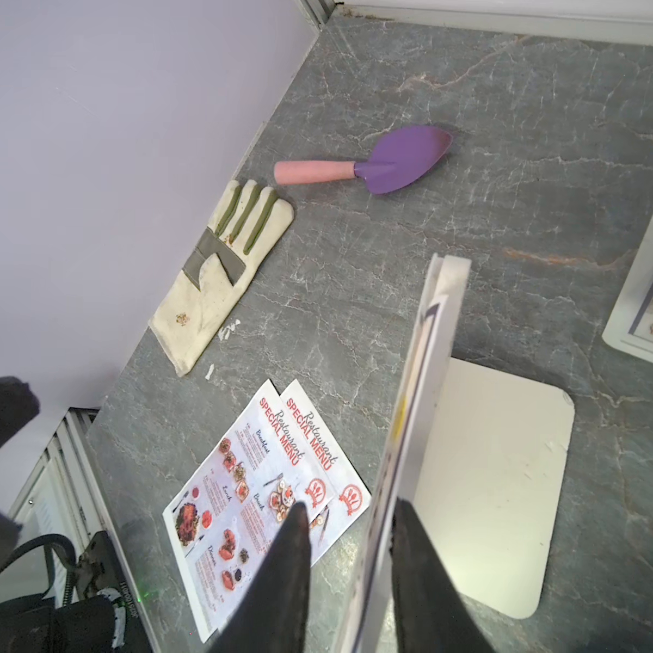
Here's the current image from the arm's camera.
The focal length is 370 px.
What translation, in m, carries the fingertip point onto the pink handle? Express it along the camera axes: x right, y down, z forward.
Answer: [-0.065, -0.211, 0.335]
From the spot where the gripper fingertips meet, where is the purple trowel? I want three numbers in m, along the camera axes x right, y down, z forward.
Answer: [0.063, -0.213, 0.287]
